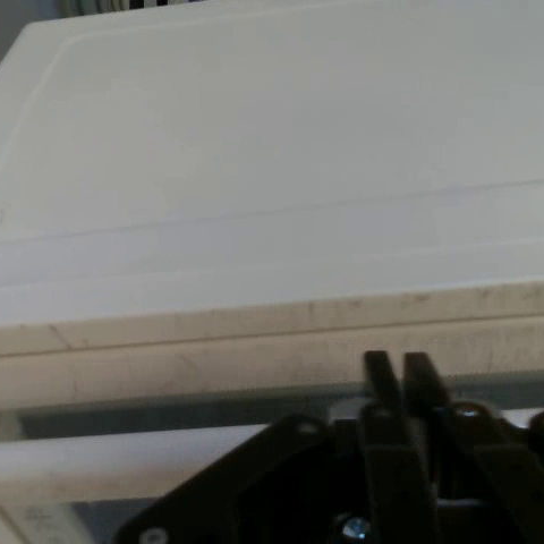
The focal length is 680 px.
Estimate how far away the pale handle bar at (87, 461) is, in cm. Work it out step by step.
Real size ≈ 2.0 cm
Opposite edges: (86, 438), (90, 500)
Size in the image = √((90 − 86)² + (500 − 438)²) = 62 px
Depth = focal length × real size ÷ size in the image = 680 × 2.0 ÷ 62 = 21.9 cm
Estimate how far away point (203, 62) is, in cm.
41.0
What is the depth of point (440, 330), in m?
0.26
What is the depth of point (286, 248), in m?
0.27
